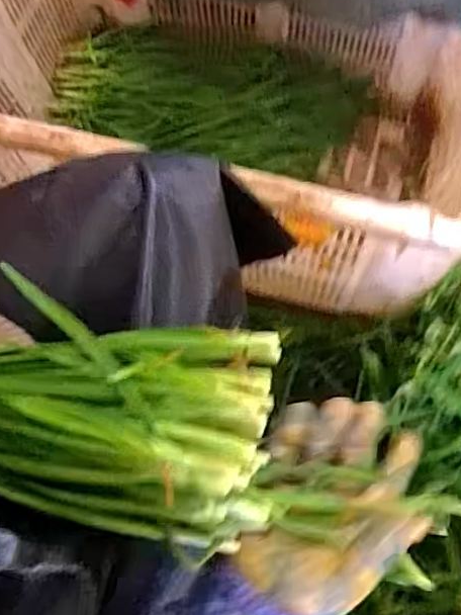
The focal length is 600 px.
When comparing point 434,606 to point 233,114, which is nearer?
point 434,606

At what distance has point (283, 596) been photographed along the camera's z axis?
32.0 cm

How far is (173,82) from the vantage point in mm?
934

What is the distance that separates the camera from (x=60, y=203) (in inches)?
18.68

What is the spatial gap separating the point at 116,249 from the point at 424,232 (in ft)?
0.88

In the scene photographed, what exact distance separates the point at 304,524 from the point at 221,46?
0.80 m

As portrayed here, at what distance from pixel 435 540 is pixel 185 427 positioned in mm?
431

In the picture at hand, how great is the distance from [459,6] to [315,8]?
7.93 inches

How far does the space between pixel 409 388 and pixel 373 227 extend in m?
0.19

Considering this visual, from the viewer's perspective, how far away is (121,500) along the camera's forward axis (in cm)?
32.7

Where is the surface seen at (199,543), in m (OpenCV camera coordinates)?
(-0.016, 0.135, 0.344)

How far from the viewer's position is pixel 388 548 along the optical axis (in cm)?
30.2

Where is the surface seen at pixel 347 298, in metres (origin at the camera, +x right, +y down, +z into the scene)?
(0.154, -0.011, 0.772)

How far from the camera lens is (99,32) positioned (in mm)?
966

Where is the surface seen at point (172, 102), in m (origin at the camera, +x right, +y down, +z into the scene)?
(-0.084, -0.308, 0.926)

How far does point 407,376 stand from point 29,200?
40.7cm

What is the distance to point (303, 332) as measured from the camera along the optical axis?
33.22 inches

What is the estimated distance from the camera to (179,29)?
0.94 meters

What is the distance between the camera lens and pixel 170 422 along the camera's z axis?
325 mm
